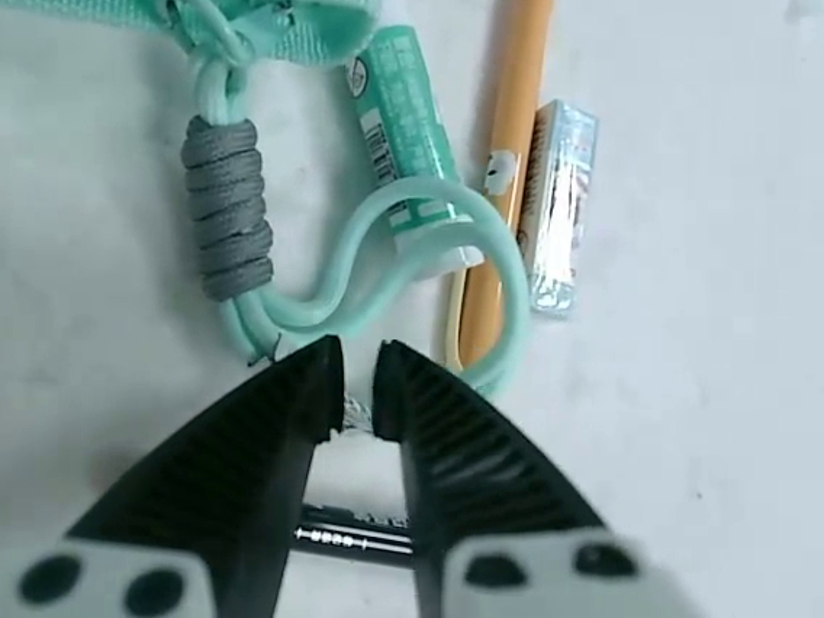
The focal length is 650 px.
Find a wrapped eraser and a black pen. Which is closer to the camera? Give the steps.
Wrapped eraser: pixel (565, 205), depth ≈ 17.4 cm
Black pen: pixel (353, 537), depth ≈ 13.7 cm
Depths: 13.7 < 17.4
Answer: black pen
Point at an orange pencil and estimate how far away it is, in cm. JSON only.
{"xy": [512, 141], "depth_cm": 17.5}
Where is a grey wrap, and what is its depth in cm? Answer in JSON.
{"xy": [228, 205], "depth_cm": 12.7}
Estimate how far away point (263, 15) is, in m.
0.127
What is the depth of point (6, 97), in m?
0.132
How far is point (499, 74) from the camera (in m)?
0.191
